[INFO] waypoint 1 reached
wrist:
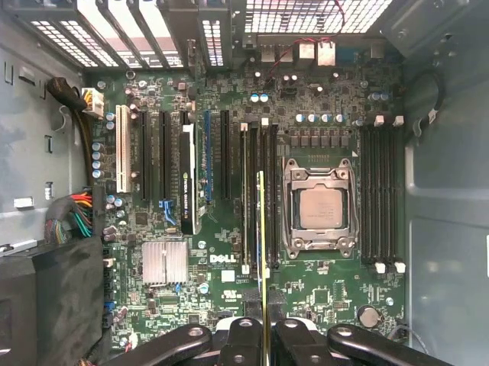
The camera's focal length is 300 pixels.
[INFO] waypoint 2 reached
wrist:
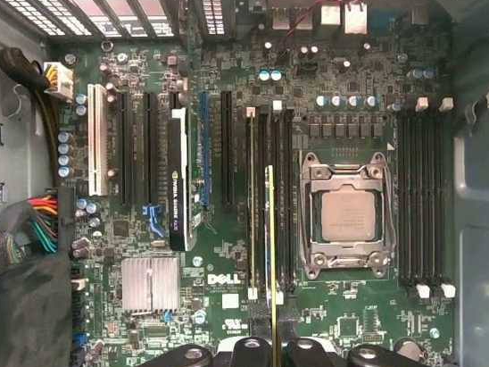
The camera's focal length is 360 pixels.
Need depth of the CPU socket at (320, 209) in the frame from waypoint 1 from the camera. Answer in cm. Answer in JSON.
{"result_cm": 30.7}

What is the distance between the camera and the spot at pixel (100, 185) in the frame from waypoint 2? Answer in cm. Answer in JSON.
{"result_cm": 27.2}

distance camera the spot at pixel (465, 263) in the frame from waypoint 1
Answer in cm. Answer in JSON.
{"result_cm": 23.6}

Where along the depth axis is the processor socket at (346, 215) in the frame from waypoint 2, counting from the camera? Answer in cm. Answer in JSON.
{"result_cm": 28.2}

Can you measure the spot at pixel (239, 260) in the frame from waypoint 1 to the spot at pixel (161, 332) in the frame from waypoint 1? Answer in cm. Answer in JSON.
{"result_cm": 11.0}

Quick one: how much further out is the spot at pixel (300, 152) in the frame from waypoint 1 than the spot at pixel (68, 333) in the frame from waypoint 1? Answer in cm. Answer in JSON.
{"result_cm": 8.6}

